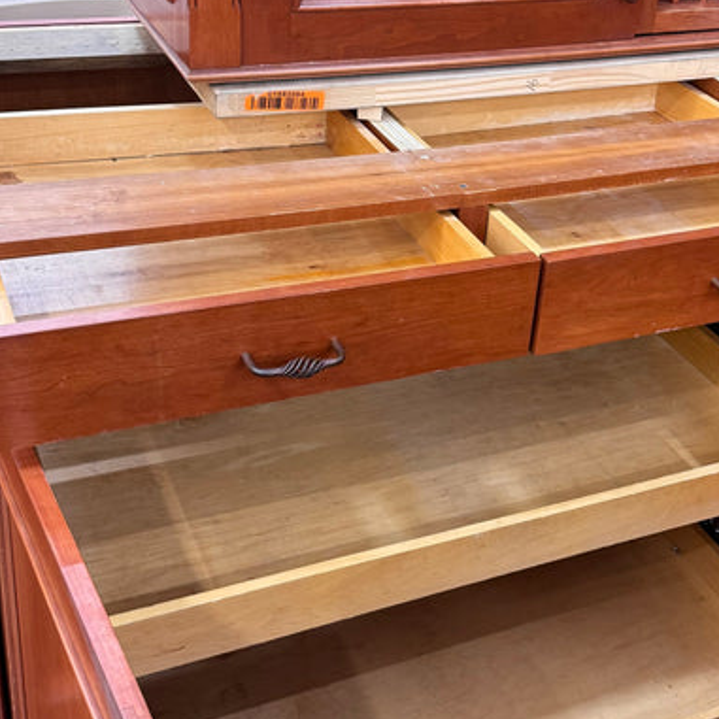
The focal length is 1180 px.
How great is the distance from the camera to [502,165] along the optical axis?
1.23m

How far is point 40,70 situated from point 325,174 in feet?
1.58

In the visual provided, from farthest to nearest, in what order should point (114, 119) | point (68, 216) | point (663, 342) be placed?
point (663, 342) > point (114, 119) > point (68, 216)

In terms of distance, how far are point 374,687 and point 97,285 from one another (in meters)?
0.60

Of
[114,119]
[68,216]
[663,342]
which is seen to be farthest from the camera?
[663,342]

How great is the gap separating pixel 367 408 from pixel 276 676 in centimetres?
35

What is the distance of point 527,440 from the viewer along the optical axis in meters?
1.49

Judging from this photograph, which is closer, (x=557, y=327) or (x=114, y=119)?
(x=557, y=327)

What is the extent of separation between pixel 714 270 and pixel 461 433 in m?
0.42

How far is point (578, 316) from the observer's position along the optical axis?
1.16 metres

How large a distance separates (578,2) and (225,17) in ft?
1.37

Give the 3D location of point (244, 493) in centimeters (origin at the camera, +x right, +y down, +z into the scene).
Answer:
(-13, 15, 137)

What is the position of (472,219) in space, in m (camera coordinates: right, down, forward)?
(0.11, -0.14, 1.18)

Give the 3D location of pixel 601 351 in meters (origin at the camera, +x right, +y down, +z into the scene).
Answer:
(0.35, -0.01, 1.68)

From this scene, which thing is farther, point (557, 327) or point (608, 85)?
point (608, 85)

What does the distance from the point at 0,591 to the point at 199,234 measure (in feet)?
1.49

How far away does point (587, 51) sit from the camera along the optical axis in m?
1.37

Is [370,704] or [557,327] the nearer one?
[557,327]

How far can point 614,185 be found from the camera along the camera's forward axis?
121 cm

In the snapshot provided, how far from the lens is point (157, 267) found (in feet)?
4.18

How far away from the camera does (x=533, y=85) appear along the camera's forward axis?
136 centimetres

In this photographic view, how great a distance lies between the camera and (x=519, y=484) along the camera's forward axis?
141 centimetres

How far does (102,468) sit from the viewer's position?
1.40m
